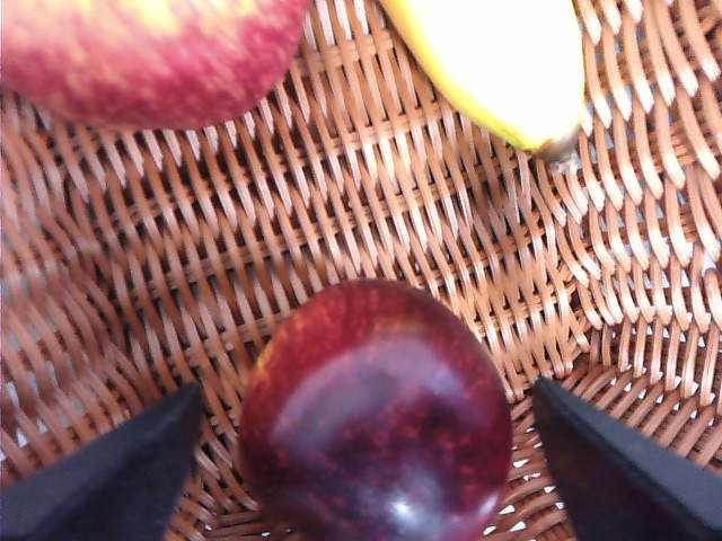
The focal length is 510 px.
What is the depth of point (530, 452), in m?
0.153
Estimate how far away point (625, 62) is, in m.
0.127
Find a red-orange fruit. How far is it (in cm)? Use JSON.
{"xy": [140, 56], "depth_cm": 8.6}
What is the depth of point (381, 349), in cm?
9.9
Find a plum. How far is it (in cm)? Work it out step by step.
Location: (377, 411)
Endpoints: (243, 410), (509, 410)
Span in the image = 509 − 243 = 266 px
Real span ≈ 5.5 cm
Distance = focal length × real span ÷ span in the image = 510 × 5.5 ÷ 266 = 10.5 cm
